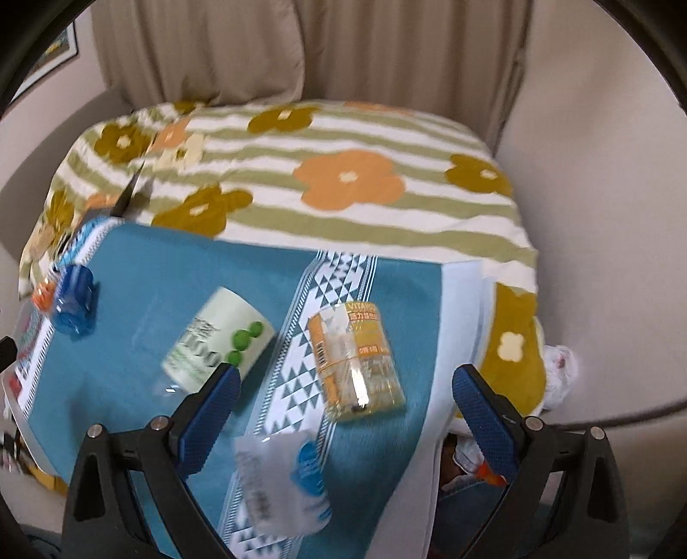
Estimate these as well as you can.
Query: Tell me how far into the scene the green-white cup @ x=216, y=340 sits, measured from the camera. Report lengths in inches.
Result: 6.7 inches
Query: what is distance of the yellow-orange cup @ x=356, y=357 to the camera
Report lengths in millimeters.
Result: 171 millimeters
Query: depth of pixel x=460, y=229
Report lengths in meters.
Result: 0.520 meters
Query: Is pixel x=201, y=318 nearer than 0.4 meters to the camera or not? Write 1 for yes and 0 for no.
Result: 1
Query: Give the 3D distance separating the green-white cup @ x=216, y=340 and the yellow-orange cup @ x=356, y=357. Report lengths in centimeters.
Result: 9.9 centimeters
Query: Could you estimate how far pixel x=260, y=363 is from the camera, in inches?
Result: 8.7 inches
